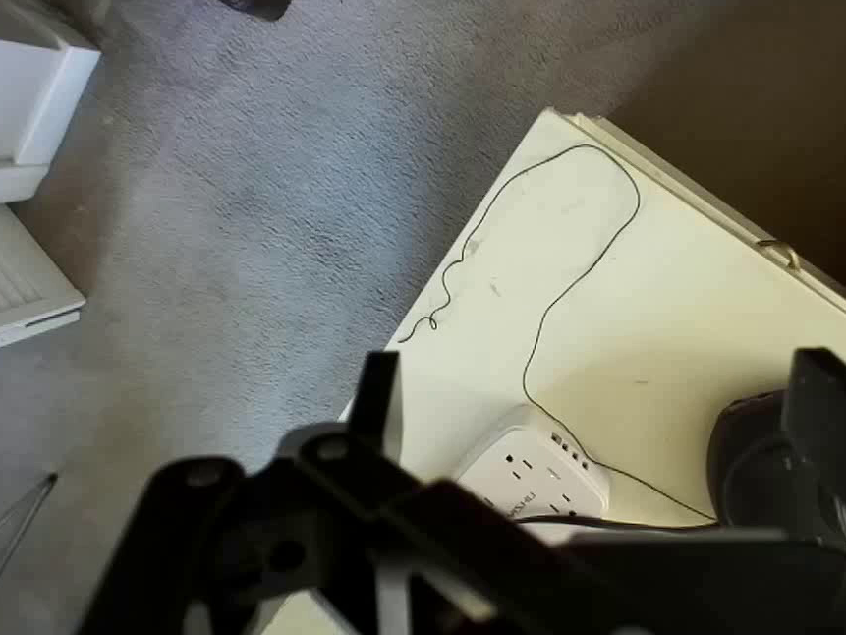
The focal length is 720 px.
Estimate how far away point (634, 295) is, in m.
0.53
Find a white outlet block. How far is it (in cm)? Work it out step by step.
Location: (526, 469)
Endpoints: (484, 436), (600, 516)
Span in the image = √((600 − 484)² + (516 − 436)²) = 141 px
Actual span ≈ 10.2 cm
Distance from the camera = focal length × actual span ÷ span in the image = 720 × 10.2 ÷ 141 = 52.1 cm
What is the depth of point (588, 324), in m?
0.54
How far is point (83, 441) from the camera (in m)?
1.52
